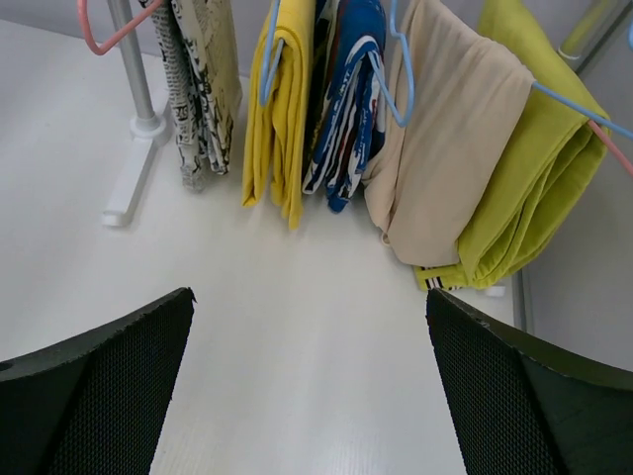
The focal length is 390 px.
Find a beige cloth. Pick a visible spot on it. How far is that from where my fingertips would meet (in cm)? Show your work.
Where the fingertips would meet: pixel (306, 293), depth ≈ 14.9 cm
Beige cloth: pixel (425, 182), depth ≈ 44.2 cm
Forward = object depth - fingertip depth = 44.2 - 14.9 = 29.3 cm
Right of the fingertips ≈ 12.9 cm
Down from the fingertips ≈ -8.7 cm
Distance = √(forward² + right² + down²) = √(29.3² + 12.9² + (-8.7)²) = 33.2 cm
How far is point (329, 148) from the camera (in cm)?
46.2
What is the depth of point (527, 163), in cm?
33.8
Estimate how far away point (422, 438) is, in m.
0.440
